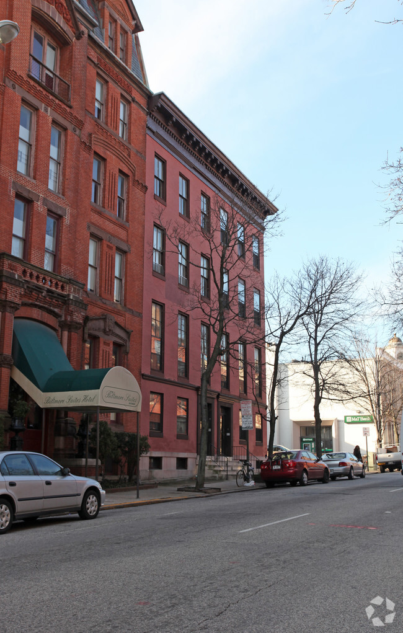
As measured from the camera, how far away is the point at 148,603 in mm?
5824

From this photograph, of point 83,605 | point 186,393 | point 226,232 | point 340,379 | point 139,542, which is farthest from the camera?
point 340,379

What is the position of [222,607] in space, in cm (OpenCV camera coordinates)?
(20, 269, 568)

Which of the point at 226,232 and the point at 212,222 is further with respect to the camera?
the point at 212,222

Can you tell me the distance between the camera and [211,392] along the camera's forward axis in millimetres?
31609

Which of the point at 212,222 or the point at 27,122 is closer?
the point at 27,122

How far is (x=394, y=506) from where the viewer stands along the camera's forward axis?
1519 cm

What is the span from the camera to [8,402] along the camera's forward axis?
18578mm

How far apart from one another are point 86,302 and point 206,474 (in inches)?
439

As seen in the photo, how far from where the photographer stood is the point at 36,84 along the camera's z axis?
2092 centimetres

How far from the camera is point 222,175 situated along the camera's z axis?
1359 inches

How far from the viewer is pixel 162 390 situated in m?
27.2

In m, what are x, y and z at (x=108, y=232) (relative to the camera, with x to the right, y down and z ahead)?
(-3.68, -3.33, 24.42)

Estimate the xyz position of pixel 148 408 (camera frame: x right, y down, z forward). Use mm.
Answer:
(-2245, 3886, 26016)

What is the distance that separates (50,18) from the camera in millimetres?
21641

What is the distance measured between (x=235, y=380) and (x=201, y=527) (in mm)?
23986

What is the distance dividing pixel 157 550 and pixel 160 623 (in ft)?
11.7

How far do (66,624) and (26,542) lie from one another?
16.3ft

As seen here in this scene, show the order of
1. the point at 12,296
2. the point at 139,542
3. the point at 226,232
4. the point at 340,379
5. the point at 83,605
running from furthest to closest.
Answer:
the point at 340,379 > the point at 226,232 > the point at 12,296 > the point at 139,542 > the point at 83,605

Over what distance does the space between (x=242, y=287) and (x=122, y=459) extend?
16828mm

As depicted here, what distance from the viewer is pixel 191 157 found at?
31688 millimetres

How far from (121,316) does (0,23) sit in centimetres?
1358

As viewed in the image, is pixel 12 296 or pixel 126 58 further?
pixel 126 58
